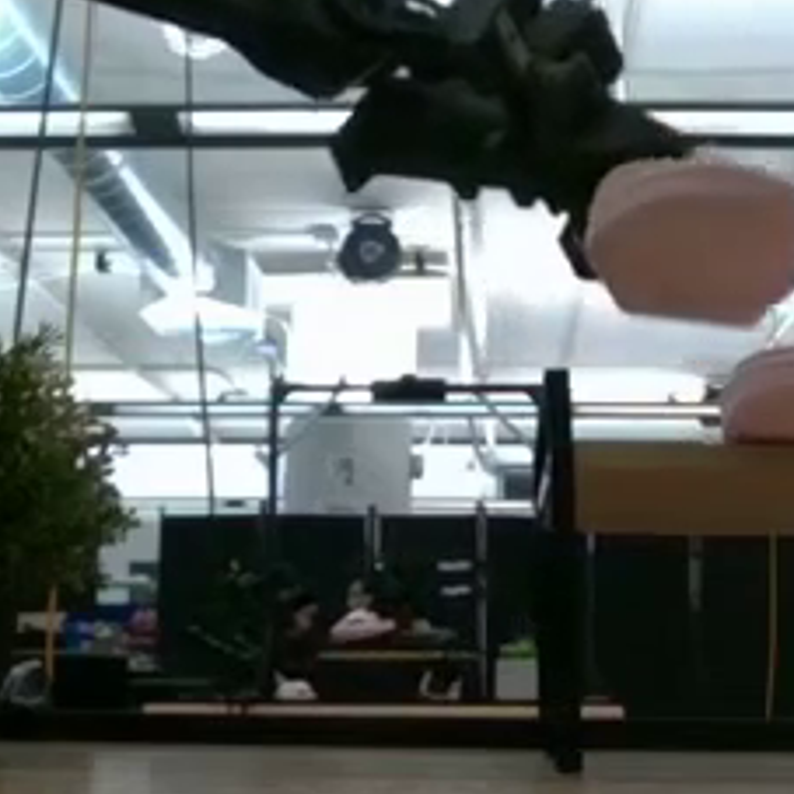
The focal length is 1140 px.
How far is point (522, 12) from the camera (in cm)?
57.2
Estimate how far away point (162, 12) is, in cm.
59.6
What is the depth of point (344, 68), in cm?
63.9
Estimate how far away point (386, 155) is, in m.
0.655
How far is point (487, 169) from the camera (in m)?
0.617
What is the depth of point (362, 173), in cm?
67.1
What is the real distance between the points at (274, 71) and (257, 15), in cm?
4.9
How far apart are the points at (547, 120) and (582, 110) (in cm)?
2.7
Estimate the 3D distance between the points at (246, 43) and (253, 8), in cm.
3.1
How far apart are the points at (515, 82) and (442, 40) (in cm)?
5.4
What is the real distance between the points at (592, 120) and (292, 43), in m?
0.173
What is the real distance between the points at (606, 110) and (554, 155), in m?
0.036
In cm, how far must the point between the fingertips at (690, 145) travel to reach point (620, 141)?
3.5
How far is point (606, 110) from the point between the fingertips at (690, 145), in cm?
4.8
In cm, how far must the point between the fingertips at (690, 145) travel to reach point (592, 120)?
5.3
